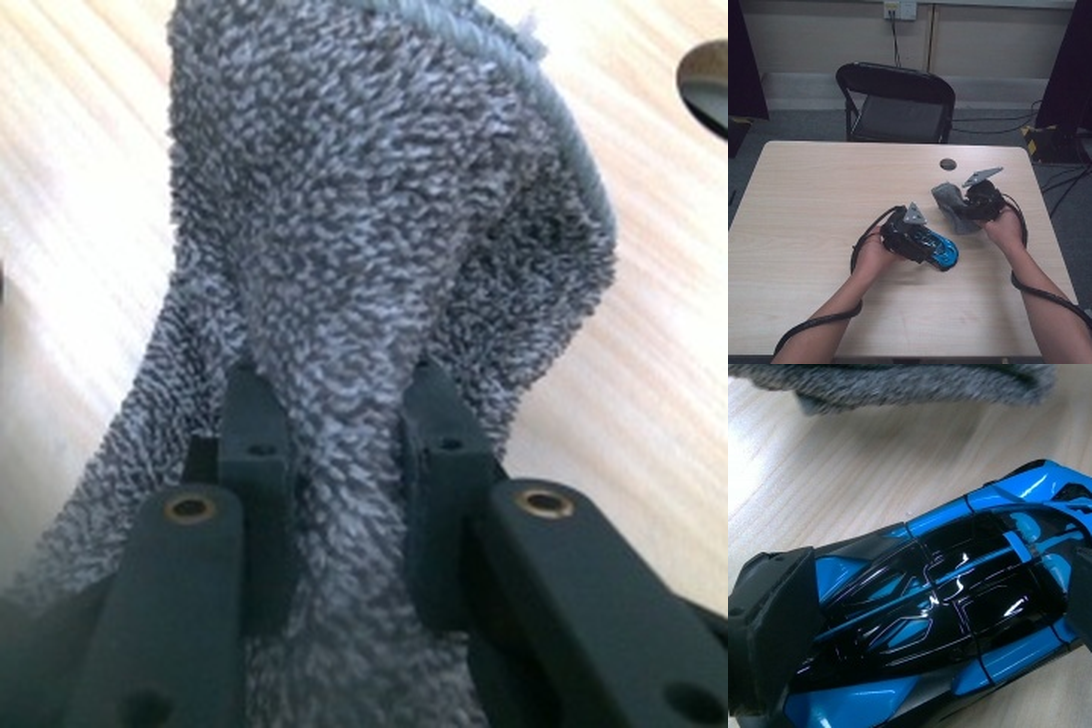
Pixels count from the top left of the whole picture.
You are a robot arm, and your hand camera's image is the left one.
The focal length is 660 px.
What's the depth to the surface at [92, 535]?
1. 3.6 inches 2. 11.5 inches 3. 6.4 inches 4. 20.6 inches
1.

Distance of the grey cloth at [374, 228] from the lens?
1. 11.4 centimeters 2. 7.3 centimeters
2.

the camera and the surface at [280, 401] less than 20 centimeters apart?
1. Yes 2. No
1.

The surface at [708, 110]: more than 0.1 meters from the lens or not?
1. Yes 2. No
1.

